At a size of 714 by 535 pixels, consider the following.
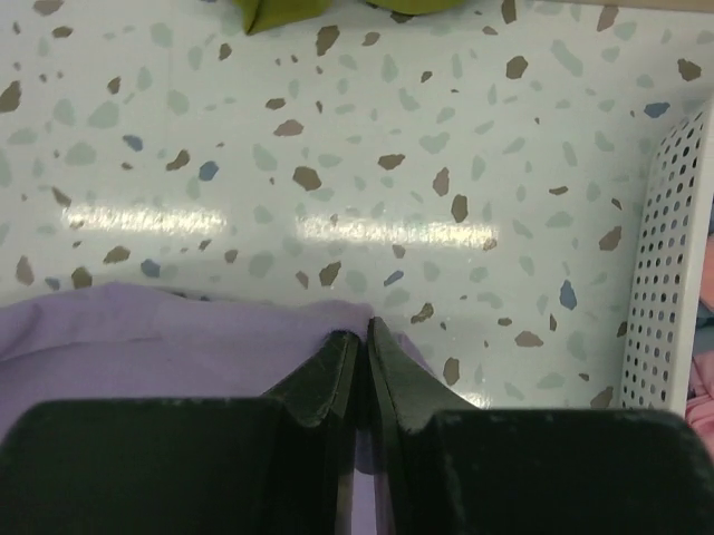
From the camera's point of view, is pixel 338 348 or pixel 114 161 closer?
pixel 338 348

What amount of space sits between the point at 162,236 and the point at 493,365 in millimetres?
257

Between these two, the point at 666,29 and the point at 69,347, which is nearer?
the point at 69,347

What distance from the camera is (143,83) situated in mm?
311

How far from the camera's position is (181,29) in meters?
0.31

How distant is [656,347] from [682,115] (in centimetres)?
18.4

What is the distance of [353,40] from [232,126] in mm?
107

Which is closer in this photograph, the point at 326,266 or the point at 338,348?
the point at 338,348

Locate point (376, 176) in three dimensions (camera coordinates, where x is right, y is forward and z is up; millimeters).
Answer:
(8, 318, 71)

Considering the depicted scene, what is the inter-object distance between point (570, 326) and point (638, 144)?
14.5 centimetres

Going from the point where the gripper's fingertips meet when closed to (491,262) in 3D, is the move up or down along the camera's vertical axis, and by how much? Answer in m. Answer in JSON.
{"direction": "up", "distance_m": 0.027}

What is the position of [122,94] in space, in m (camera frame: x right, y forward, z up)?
(-0.175, 0.311, 0.129)

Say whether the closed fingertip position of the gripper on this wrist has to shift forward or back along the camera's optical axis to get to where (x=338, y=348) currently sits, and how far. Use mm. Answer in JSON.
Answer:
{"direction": "back", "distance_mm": 37}

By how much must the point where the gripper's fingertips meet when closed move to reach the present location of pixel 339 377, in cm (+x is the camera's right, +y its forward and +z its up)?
(-0.4, -5.3, -0.5)

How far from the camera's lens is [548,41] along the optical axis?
0.32m

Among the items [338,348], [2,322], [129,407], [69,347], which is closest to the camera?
[129,407]

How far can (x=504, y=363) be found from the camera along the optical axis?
0.32 m

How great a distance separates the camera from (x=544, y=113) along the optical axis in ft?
1.06

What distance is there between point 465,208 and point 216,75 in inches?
8.03

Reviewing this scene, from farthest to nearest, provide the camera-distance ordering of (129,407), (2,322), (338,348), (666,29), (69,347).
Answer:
(666,29), (69,347), (2,322), (338,348), (129,407)

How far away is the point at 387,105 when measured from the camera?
31.8cm

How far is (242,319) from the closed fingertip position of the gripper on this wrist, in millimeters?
165

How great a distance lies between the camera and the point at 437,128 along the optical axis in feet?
1.05

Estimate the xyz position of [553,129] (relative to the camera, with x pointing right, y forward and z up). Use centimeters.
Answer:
(13.9, 32.2, 10.7)

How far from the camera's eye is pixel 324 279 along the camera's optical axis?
0.32 m

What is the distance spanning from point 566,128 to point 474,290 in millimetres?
138

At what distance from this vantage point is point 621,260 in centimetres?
32.5
